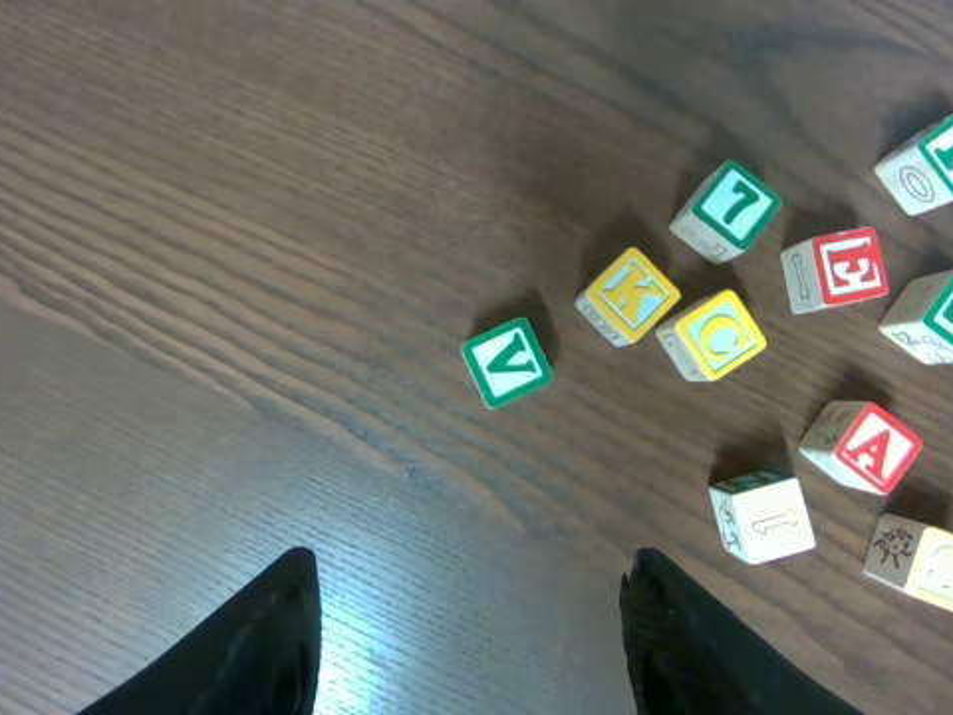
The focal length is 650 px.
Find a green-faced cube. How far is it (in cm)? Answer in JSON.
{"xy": [946, 318], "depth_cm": 27.1}
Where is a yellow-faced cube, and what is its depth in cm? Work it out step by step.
Position in the image: (628, 298)
Opposite edges: (599, 328), (656, 270)
Size in pixels = √((656 − 599)² + (328 − 270)²) = 81 px
Real size ≈ 3.4 cm
Distance from the camera = focal length × real size ÷ size in pixels = 650 × 3.4 ÷ 81 = 27.3 cm
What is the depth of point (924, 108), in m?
0.308
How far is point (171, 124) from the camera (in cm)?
30.6
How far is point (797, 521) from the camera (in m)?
0.267
